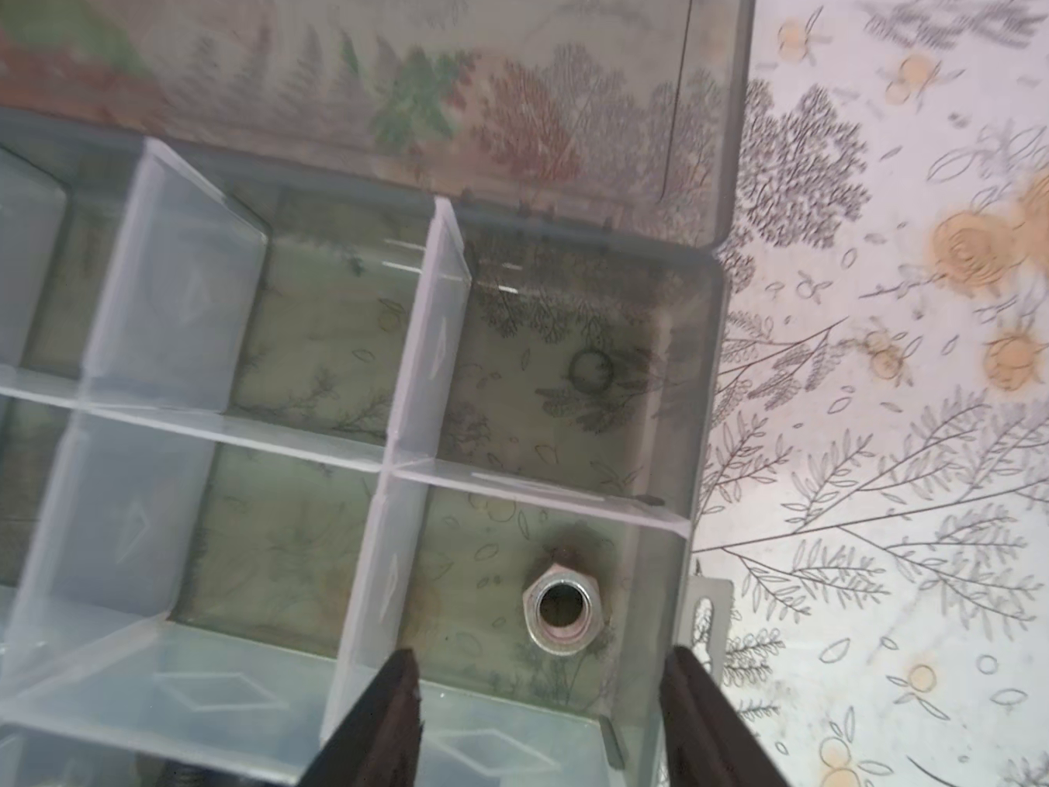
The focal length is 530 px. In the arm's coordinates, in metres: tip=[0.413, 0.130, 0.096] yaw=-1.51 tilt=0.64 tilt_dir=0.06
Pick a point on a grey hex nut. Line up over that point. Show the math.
Grey hex nut: pixel (562, 594)
Spot straight below the gripper: (535, 603)
Offset right in the picture ≈ 0.009 m
Offset up in the picture ≈ 0.000 m
Picture right, in the arm's axes = (cos(yaw), sin(yaw)) = (cos(-1.51), sin(-1.51)) = (0.061, -0.998)
Picture up, in the arm's axes = (-sin(yaw), cos(yaw)) = (0.998, 0.061)
Move = offset right · picture right + offset up · picture up = 0.009 · (0.061, -0.998) + 0.000 · (0.998, 0.061) = (0.001, -0.009) m
Goal = tip + move = (0.413, 0.130) + (0.001, -0.009) = (0.414, 0.121) m
Length of the move = √(0.001² + (-0.009)²) = 0.009 m
Lined up to begin with (within 0.02 m)? 0.009 < 0.02, so yes
